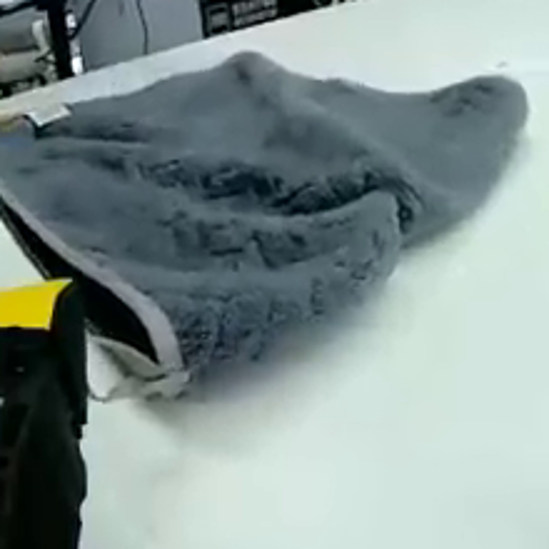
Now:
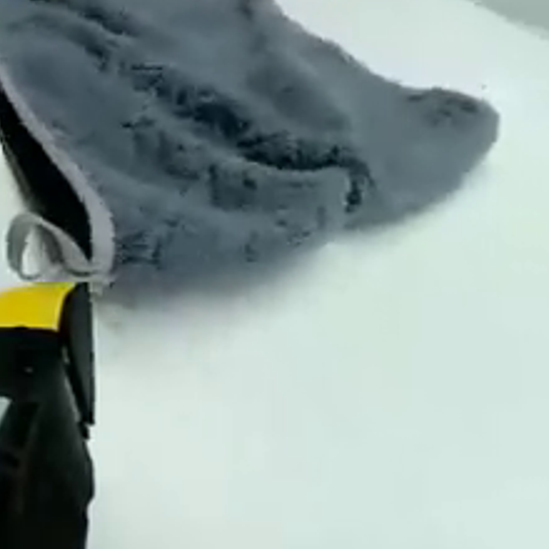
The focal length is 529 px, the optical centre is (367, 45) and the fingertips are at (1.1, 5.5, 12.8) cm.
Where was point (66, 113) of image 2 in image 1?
[101, 235]
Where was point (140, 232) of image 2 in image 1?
[197, 318]
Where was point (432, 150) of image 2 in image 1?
[465, 142]
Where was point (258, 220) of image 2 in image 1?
[316, 268]
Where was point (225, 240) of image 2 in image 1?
[285, 297]
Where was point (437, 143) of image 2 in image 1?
[467, 133]
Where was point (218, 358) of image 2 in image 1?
[304, 422]
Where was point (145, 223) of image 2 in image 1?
[200, 307]
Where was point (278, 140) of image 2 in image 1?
[311, 188]
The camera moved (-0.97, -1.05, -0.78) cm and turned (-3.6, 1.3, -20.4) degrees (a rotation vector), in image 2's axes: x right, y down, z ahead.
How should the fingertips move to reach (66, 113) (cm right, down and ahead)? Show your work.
In image 1: (101, 235)
Lens distortion: too large to triangulate
Estimated depth ≈ 25.8 cm
Right of the camera ≈ -16.7 cm
Down from the camera ≈ 3.8 cm
From the fingertips = (right, down, depth) − fingertips = (-16.7, 3.8, 25.8) − (1.1, 5.5, 12.8) = (-17.8, -1.7, 13.0) cm
Would closing now pinch that exact spot? no
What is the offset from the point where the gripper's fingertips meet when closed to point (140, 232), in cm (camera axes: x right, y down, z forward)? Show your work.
In image 1: (197, 318)
Lens distortion: too large to triangulate
Estimated depth ≈ 16.3 cm
Right of the camera ≈ -7.8 cm
Down from the camera ≈ 6.5 cm
From the fingertips = (right, down, depth) − fingertips = (-7.8, 6.5, 16.3) − (1.1, 5.5, 12.8) = (-8.9, 1.0, 3.5) cm
Would closing now pinch that exact spot? no
